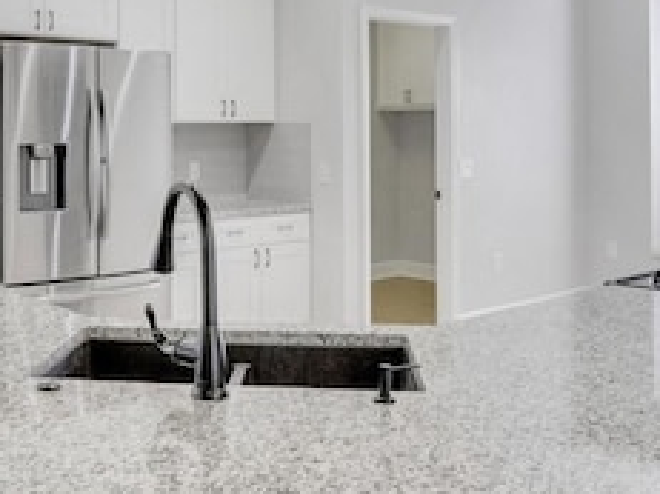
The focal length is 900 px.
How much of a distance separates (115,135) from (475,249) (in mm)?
2759

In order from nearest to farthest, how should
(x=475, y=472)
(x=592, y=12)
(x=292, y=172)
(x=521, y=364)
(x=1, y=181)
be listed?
(x=475, y=472) → (x=521, y=364) → (x=1, y=181) → (x=292, y=172) → (x=592, y=12)

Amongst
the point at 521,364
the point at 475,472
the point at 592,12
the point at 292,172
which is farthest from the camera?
the point at 592,12

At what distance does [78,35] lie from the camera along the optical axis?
4.34 meters

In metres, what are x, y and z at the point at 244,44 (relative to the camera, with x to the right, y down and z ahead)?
(-0.50, -1.18, 5.11)

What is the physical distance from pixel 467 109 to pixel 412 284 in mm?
2542

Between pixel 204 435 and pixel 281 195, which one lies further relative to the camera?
pixel 281 195

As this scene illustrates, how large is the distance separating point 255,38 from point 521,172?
2.11 meters

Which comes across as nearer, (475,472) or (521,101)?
(475,472)

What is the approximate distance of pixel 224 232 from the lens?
475 centimetres

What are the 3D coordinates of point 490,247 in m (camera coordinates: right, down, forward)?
(0.99, -0.03, 6.06)

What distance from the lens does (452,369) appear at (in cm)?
163

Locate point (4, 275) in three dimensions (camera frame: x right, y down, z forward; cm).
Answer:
(-138, 12, 373)

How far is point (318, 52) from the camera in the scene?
16.5 ft

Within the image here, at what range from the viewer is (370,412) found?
1.39 meters

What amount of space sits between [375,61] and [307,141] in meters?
3.44

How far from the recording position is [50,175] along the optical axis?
379 centimetres

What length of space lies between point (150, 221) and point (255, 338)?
2495 mm

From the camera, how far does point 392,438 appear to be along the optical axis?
1.29 m

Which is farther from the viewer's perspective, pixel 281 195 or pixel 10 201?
pixel 281 195

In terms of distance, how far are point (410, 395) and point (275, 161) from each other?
397 cm

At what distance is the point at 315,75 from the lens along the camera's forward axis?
5.07 meters

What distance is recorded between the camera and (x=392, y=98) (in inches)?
322
